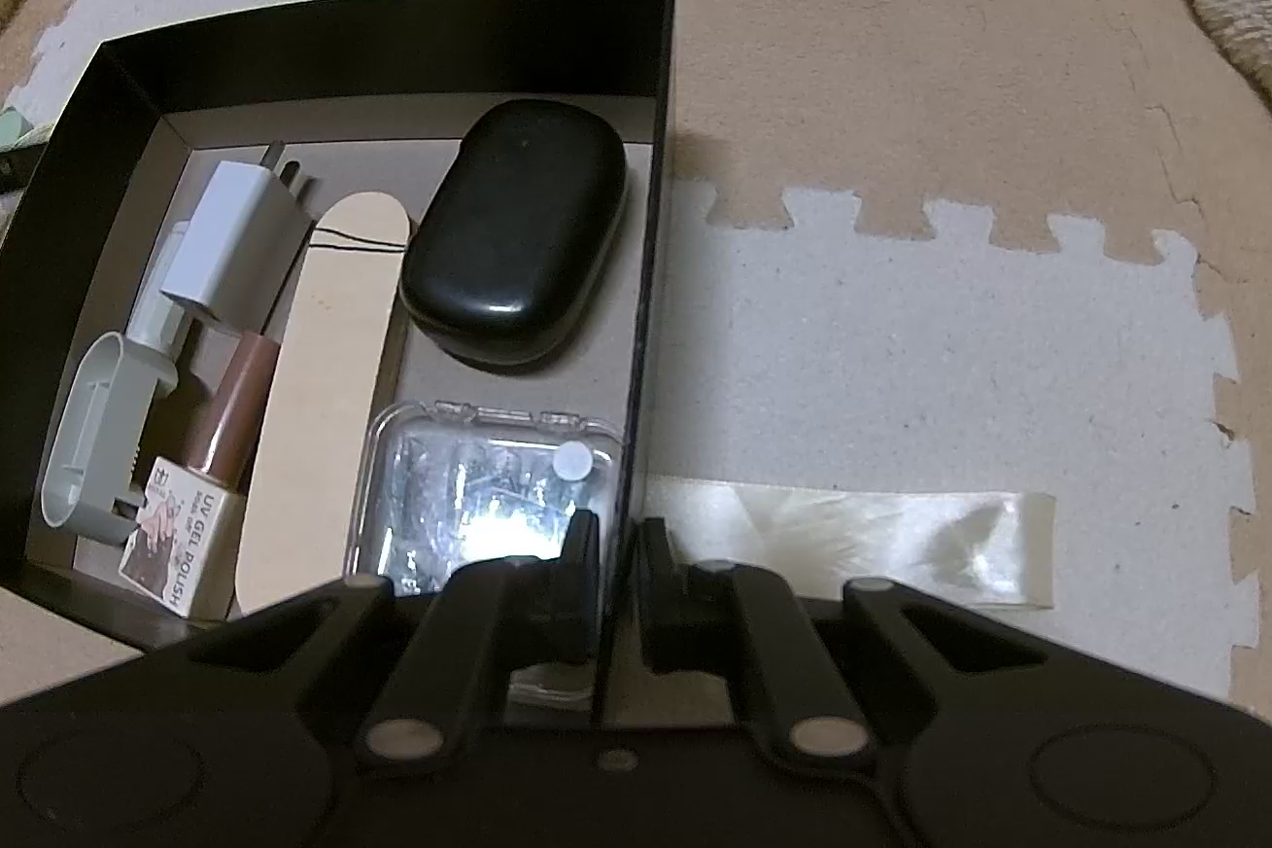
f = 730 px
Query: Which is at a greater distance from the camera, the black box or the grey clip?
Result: The black box.
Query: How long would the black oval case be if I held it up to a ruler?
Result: 3.1 in.
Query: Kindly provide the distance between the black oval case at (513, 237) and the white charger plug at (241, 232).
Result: 3.3 in.
